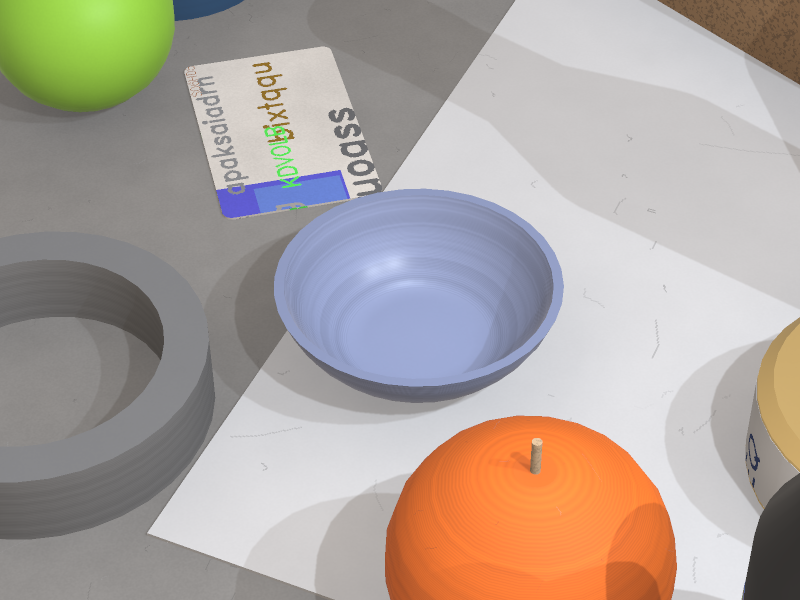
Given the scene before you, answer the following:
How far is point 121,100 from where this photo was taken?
25.28 inches

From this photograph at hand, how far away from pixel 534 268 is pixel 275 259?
0.290 ft

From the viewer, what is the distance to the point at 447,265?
0.583 meters

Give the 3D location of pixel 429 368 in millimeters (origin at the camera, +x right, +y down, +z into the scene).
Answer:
(9, 20, 557)

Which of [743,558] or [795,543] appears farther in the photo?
[743,558]

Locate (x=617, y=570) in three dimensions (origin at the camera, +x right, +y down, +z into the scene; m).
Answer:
(0.051, 0.063, 0.436)

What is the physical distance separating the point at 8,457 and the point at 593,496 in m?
0.166

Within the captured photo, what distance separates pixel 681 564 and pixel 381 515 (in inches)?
3.29

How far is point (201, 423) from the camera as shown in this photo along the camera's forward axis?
53.7 centimetres

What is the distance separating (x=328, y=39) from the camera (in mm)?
687

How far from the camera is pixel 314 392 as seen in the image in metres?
0.555

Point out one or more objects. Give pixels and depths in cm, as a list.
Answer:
- card [280, 133]: 64.6 cm

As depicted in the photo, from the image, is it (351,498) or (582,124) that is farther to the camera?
(582,124)

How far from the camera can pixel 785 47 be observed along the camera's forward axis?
0.660 metres

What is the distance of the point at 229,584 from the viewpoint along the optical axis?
50.5 cm

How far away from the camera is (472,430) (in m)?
0.463

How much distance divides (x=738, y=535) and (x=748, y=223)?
0.132 meters

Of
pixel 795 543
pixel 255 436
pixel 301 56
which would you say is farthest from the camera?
pixel 301 56
